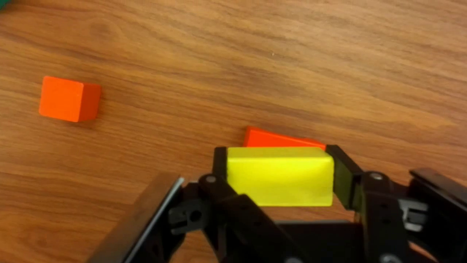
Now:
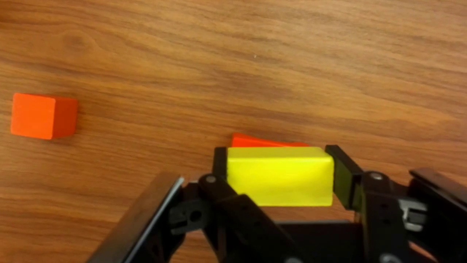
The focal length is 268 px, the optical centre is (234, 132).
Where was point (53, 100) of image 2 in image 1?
[81, 84]
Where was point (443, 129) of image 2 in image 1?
[443, 133]
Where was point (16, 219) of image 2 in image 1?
[35, 197]
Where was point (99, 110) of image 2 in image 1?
[121, 97]
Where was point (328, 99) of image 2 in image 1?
[339, 99]
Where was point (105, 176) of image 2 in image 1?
[123, 160]
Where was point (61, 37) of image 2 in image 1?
[88, 24]
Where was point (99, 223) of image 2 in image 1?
[114, 204]
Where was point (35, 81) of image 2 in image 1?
[61, 65]
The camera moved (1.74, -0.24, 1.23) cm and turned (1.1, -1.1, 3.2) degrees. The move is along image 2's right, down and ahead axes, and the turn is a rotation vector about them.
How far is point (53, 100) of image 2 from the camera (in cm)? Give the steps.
In image 1: (81, 84)
Lens distortion: small
Corrected for the turn = (81, 84) rotated by (-1.1, 1.1, -3.2) degrees = (86, 98)
Disparity in x = 86 - 53 = 33 px
Pixels from centre = 86 - 234 = -148 px
Depth = (focal length * move right - pixels from centre * move ahead) / disparity = (268 * 1.74 - (-148) * 1.23) / 33 = (466.32 - (-182.04)) / 33 = 648.36 / 33 = 19.6 cm
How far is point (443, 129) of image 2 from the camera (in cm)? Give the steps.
In image 1: (443, 133)
Lens distortion: small
Corrected for the turn = (443, 133) rotated by (-1.1, 1.1, -3.2) degrees = (451, 126)
Disparity in x = 451 - 443 = 8 px, too small to triangulate
Depth by eye ≈ 22.5 cm
